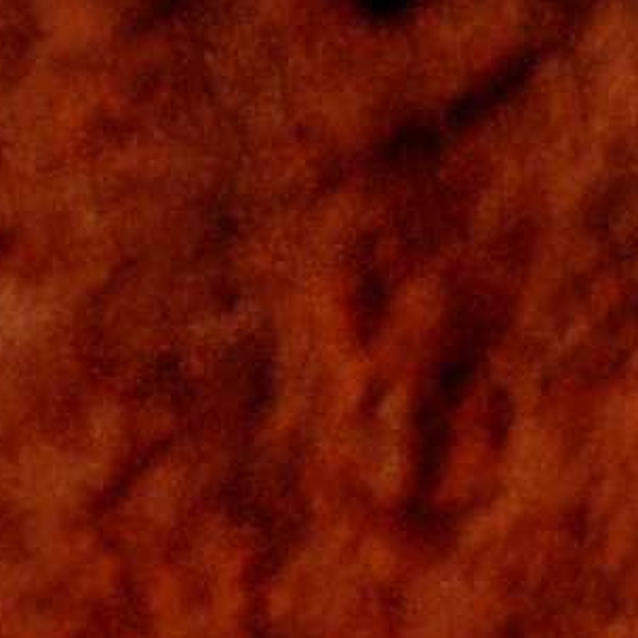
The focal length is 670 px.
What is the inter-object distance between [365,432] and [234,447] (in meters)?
0.35

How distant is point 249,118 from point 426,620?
1.36 meters

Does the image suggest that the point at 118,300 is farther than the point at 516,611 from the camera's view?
No

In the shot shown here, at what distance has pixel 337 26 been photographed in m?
1.65

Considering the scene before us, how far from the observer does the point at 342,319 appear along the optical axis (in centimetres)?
167

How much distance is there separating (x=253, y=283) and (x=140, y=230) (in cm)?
28

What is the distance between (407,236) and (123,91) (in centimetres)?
75

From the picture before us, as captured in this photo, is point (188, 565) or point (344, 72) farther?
point (344, 72)

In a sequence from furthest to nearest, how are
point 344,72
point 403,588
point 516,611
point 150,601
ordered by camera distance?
point 516,611, point 403,588, point 344,72, point 150,601

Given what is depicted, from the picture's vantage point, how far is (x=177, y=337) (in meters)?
1.50

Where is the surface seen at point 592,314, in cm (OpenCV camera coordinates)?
(74, 0, 199)

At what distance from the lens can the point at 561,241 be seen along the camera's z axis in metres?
1.93

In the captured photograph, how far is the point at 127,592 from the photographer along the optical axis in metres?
1.45

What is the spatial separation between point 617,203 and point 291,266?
3.19 feet

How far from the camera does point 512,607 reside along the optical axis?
192 centimetres

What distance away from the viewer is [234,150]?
155 centimetres

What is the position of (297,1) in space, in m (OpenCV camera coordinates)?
(-0.06, -0.70, 1.60)

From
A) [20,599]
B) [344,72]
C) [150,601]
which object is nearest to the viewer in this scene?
[20,599]

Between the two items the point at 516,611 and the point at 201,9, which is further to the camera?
the point at 516,611

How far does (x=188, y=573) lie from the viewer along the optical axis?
152 centimetres

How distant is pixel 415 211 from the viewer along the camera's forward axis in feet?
5.72

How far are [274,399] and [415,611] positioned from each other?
73 cm

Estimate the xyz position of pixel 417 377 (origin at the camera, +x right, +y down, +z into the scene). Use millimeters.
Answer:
(242, 161, 1763)
